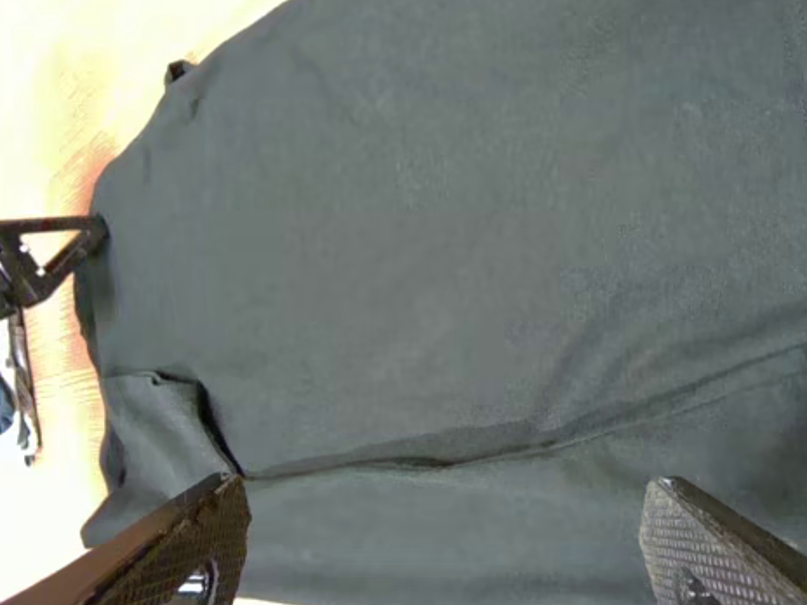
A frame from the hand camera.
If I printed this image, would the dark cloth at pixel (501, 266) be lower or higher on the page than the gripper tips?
higher
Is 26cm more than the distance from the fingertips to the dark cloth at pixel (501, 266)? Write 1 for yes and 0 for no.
1
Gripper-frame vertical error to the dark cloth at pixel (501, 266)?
2.7cm down
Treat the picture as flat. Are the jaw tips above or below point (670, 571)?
above
